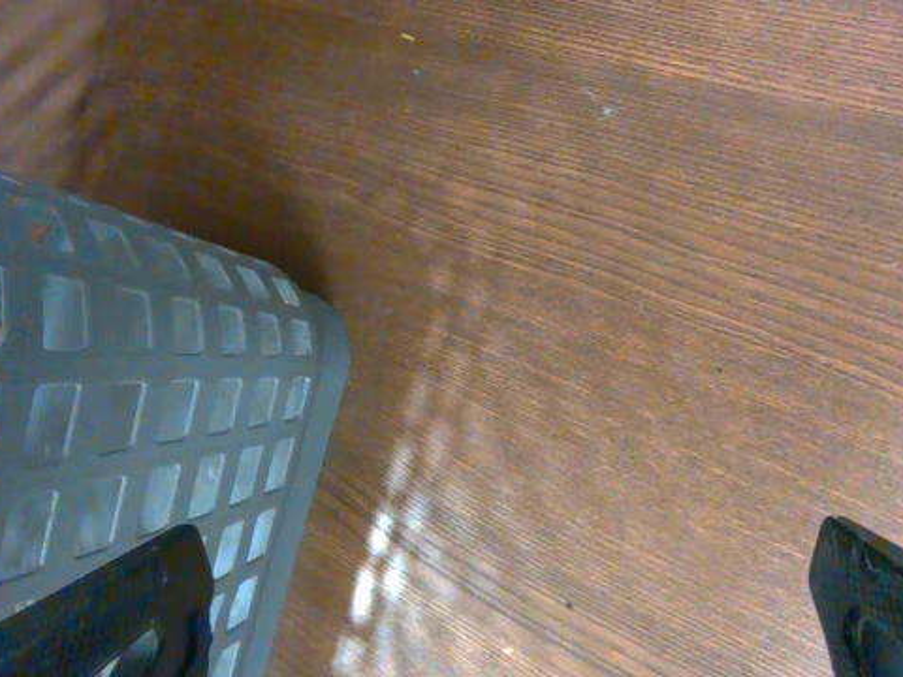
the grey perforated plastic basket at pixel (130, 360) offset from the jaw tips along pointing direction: 10.6 cm
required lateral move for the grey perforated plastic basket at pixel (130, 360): Left
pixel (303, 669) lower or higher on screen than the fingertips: Lower
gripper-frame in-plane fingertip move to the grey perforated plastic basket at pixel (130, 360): Left by 12.7 cm, down by 2.2 cm
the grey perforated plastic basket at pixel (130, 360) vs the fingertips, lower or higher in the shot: Higher
